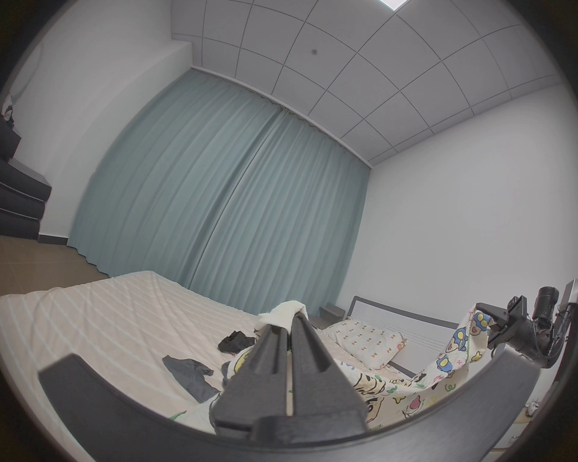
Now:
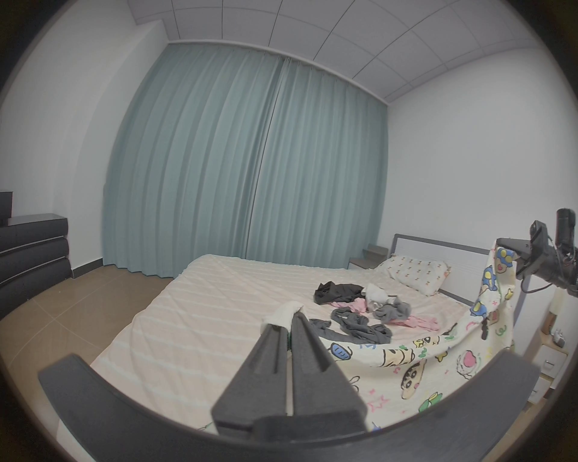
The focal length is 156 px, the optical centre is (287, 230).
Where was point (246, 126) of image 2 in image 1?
[226, 162]
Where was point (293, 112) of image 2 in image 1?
[274, 160]
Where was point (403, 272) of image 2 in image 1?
[351, 338]
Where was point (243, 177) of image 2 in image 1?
[209, 208]
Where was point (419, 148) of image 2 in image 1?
[392, 211]
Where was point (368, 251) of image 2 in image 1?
[325, 310]
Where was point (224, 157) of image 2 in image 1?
[197, 185]
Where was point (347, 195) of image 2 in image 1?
[310, 249]
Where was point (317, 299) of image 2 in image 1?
[221, 345]
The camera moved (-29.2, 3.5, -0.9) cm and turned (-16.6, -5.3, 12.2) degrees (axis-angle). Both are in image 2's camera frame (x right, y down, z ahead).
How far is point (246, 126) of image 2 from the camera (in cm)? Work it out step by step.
Same point in image 1: (226, 162)
Lens distortion: too large to triangulate
Depth by eye ≈ 136.0 cm
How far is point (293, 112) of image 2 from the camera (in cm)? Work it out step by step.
Same point in image 1: (274, 160)
Lens distortion: too large to triangulate
Depth by eye ≈ 147.1 cm
